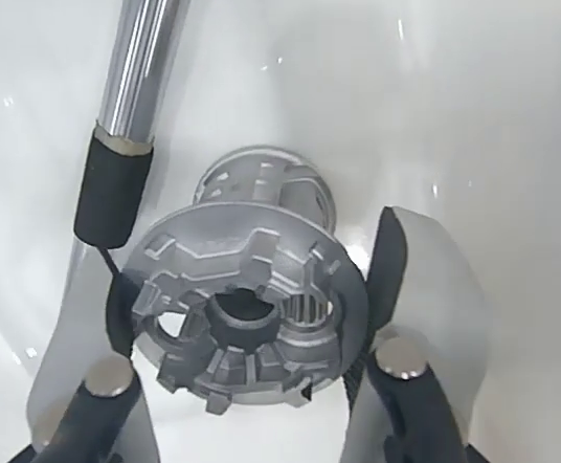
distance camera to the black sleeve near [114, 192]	6.0 in
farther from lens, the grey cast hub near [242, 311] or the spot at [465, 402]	the grey cast hub near [242, 311]
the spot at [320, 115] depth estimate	5.9 in
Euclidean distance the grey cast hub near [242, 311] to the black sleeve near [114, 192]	2.5 in
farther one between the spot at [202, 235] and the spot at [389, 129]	the spot at [389, 129]
